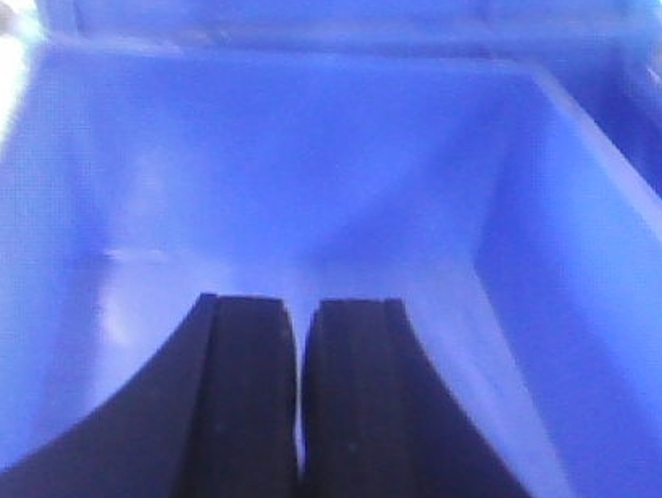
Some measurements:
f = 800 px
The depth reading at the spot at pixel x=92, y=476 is 7.4 cm.
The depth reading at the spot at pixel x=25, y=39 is 51.3 cm.
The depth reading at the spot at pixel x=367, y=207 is 61.0 cm.
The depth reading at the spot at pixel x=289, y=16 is 54.1 cm.
